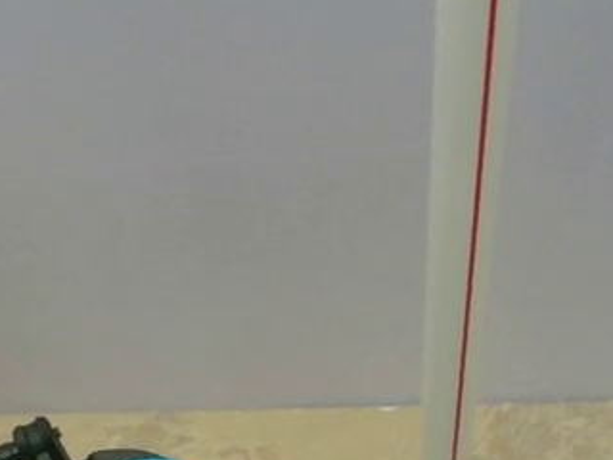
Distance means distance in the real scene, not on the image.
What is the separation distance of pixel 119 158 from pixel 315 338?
20.5 centimetres

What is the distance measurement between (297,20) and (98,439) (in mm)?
378

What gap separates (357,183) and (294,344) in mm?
153

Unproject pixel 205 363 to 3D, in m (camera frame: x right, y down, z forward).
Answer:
(-0.081, 0.105, 0.648)

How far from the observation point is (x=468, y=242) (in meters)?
0.321

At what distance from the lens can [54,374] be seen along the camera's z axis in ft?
2.159

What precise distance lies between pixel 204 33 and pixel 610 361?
38.5 cm

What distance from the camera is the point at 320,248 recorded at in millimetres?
578

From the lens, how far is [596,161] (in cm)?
53.0

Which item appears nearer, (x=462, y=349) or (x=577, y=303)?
(x=462, y=349)

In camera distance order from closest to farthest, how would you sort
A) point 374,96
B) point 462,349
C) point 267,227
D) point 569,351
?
point 462,349 → point 374,96 → point 267,227 → point 569,351

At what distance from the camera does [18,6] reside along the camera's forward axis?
47.0cm

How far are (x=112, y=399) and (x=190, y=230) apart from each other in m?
0.195

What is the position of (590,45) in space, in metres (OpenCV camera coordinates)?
(0.153, -0.100, 0.482)

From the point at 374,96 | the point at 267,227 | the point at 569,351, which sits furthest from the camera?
the point at 569,351

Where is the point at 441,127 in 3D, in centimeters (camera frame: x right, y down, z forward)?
(4.5, -3.5, 29.5)

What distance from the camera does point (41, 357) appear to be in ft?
2.117

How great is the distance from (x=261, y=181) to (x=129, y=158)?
8.7cm

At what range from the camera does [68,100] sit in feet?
1.659

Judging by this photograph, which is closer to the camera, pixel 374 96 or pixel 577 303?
pixel 374 96

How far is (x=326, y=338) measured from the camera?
63.0 cm

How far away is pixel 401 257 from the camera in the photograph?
0.583 m

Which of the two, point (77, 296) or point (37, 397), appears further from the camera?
point (37, 397)
